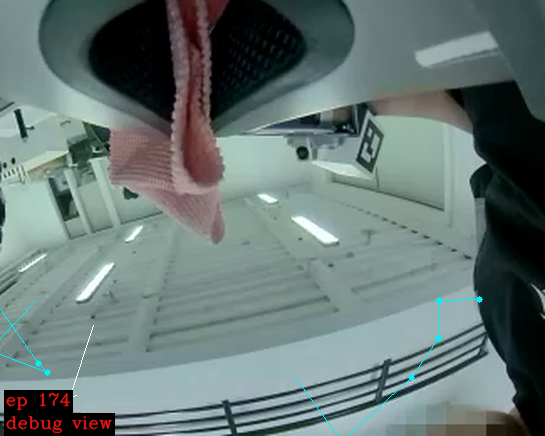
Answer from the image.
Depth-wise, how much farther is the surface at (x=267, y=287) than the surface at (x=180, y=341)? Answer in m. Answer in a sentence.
The surface at (x=267, y=287) is farther from the camera than the surface at (x=180, y=341) by 0.80 m.
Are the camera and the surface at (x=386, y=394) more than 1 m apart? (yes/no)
yes
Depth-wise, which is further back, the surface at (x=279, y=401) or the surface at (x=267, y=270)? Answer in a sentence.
Given the surface at (x=279, y=401) and the surface at (x=267, y=270), the farther one from the lens is the surface at (x=267, y=270).
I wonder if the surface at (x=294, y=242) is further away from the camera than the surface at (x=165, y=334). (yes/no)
yes
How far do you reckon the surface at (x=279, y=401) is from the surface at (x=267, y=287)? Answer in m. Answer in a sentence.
From the surface at (x=279, y=401) to the surface at (x=267, y=287) it is 1.27 m.
